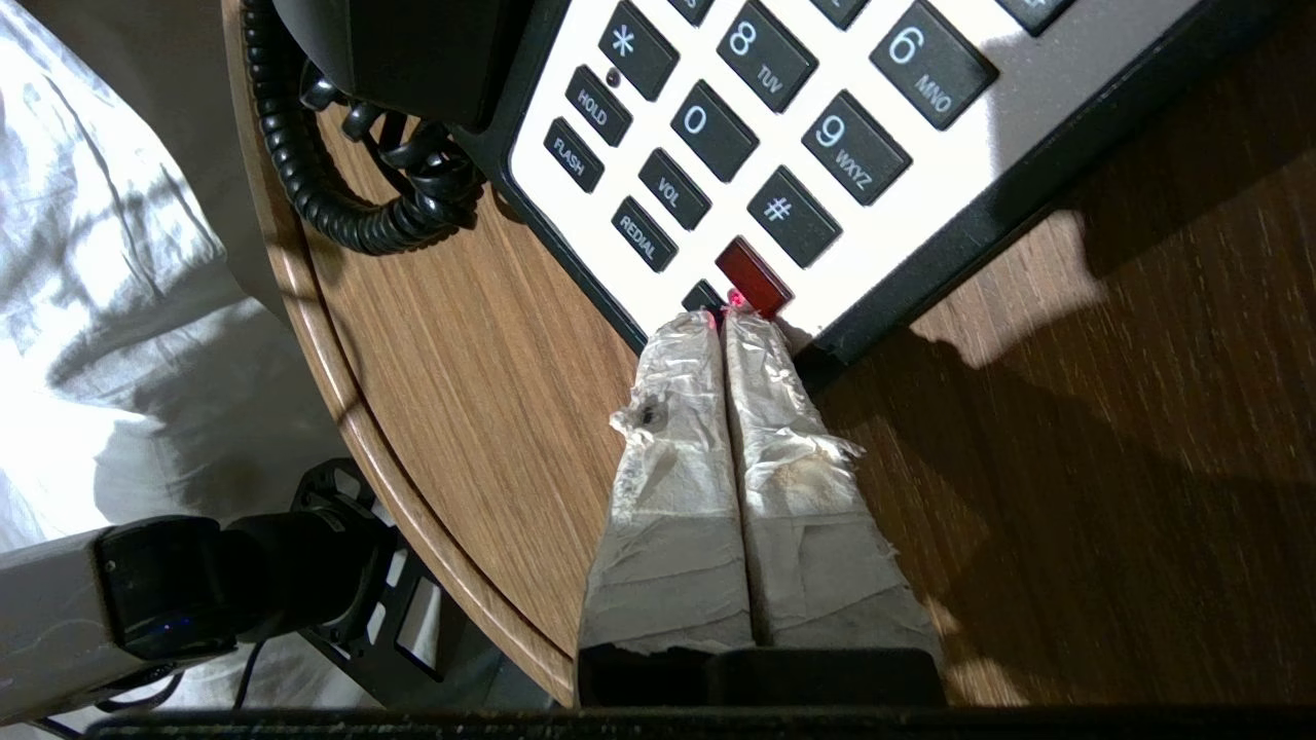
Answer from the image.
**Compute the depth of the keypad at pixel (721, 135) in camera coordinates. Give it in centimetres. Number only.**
11.4

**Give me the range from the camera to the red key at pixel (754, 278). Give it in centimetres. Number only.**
12.1

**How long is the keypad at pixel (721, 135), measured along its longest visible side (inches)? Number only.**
0.6

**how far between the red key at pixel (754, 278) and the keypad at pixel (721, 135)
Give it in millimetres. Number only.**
25

